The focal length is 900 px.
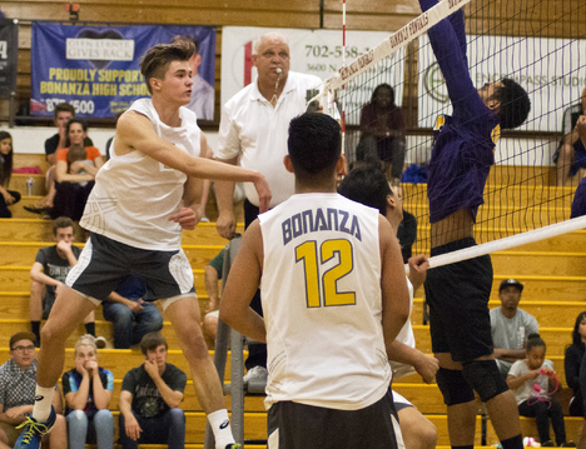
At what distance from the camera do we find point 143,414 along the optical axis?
7.81 metres

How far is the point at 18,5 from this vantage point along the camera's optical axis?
14.6m

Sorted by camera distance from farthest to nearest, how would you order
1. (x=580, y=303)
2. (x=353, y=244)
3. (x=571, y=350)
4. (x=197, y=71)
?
(x=197, y=71) > (x=580, y=303) > (x=571, y=350) > (x=353, y=244)

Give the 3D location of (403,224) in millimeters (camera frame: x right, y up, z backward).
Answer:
(678, 0, -5469)

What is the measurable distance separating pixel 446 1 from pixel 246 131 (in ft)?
4.64

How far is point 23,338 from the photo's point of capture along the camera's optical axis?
7890 mm

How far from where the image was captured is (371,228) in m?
3.26

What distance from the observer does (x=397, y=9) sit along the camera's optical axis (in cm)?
1471

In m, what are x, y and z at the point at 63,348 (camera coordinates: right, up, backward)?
(-1.21, -0.65, -4.76)

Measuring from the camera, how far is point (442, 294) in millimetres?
4748

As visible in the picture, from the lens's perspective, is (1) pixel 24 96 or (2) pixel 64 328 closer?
(2) pixel 64 328

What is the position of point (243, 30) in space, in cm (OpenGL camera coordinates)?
(-74, 290, -1336)

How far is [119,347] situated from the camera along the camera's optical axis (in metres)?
8.87

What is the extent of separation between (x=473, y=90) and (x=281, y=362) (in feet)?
7.12

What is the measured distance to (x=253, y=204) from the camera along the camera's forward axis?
18.2ft

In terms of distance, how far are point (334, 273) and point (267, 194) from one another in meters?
1.04

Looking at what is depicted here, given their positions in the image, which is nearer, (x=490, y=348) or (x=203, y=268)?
(x=490, y=348)

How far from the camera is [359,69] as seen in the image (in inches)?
218

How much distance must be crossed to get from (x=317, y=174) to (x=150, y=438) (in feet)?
16.8

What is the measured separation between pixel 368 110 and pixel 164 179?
700cm

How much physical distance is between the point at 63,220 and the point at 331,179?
6.59m

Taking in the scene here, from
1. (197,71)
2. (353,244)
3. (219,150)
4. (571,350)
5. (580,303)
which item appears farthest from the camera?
(197,71)
